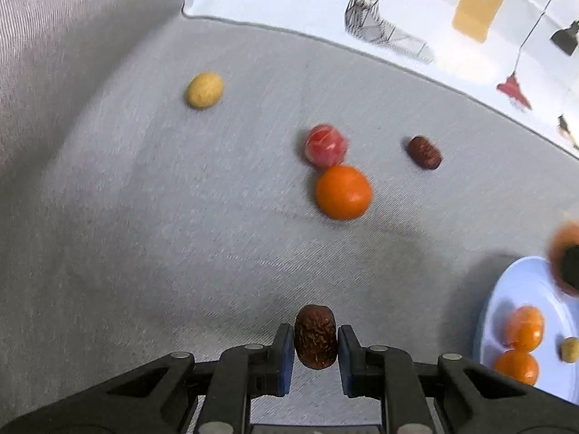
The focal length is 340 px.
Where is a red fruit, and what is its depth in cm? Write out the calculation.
Position in the image: (326, 147)
Opposite edges: (306, 140), (345, 153)
Span in pixels = √((345 − 306)² + (153 − 140)²) = 41 px
Real span ≈ 2.9 cm
Distance from the camera = focal length × real span / span in pixels = 340 × 2.9 / 41 = 24.0 cm
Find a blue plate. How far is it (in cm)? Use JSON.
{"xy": [525, 283], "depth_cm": 27.1}
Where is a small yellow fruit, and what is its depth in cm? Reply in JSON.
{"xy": [205, 90], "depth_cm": 21.4}
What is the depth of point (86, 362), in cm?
15.2
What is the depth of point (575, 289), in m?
0.114
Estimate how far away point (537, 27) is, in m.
0.342
